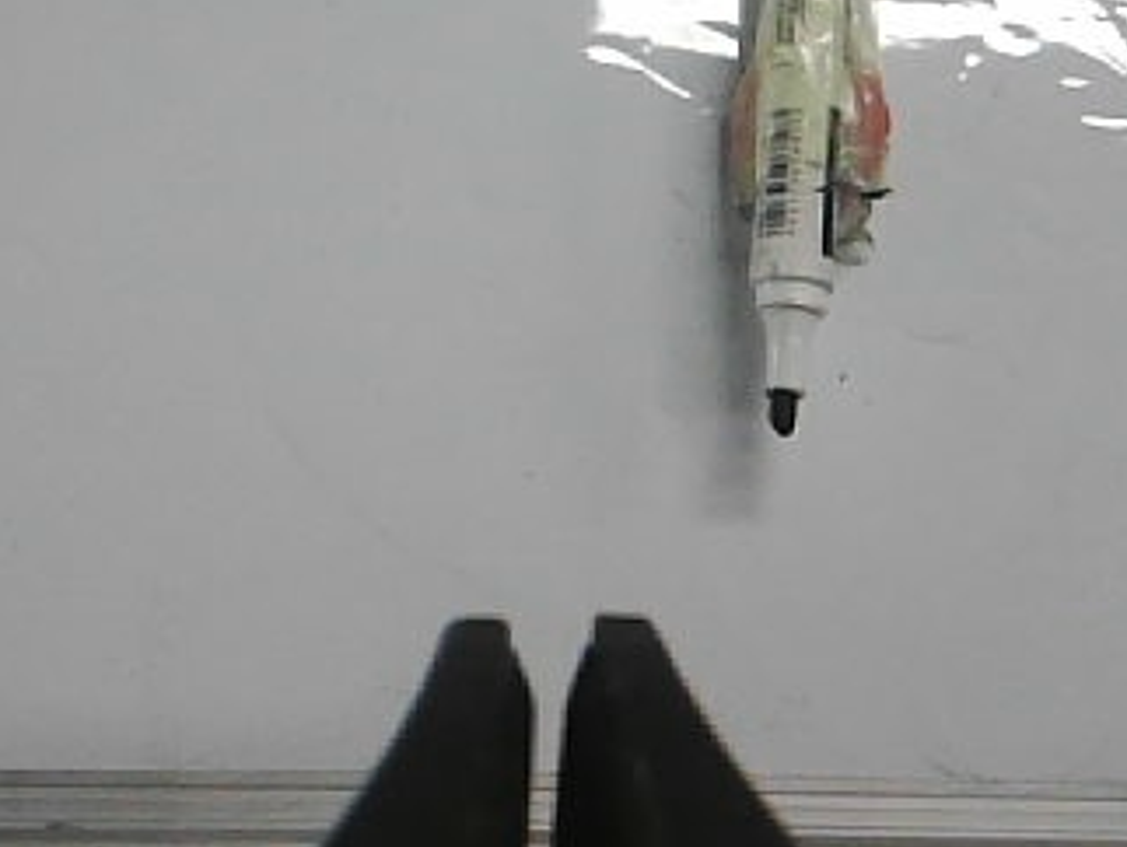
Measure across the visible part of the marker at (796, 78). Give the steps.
Real size: about 2.6 cm
Opposite edges: (733, 78), (880, 78)
Size in the image = 880 - 733 = 147 px
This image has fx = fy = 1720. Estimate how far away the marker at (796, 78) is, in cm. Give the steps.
Depth = focal length * real size / size in the image = 1720 * 2.6 / 147 = 30.4 cm
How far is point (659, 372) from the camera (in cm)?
31.4
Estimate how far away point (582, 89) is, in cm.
33.0
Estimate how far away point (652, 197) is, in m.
0.32
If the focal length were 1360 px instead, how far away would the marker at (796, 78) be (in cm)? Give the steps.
Depth = focal length * real size / size in the image = 1360 * 2.6 / 147 = 24.1 cm
